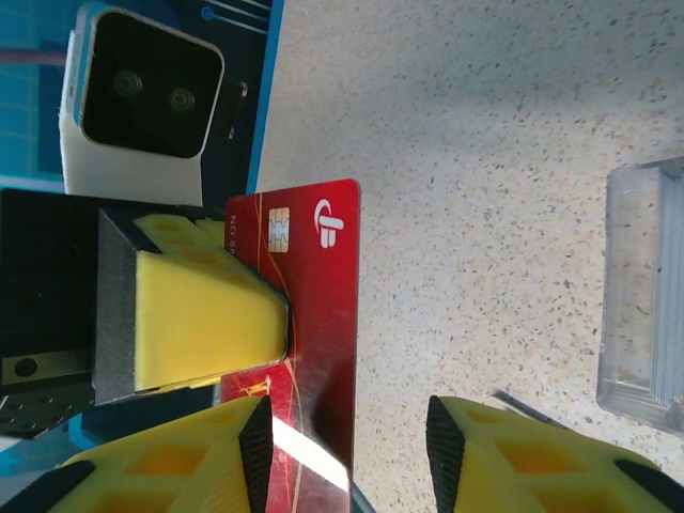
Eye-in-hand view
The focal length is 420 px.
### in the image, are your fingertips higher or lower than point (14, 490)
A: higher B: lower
A: higher

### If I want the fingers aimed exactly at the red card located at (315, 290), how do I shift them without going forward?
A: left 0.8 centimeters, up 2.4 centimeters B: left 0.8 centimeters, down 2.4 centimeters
A: left 0.8 centimeters, up 2.4 centimeters

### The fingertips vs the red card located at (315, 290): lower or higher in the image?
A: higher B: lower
B: lower

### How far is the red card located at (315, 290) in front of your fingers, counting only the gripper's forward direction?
1.4 centimeters

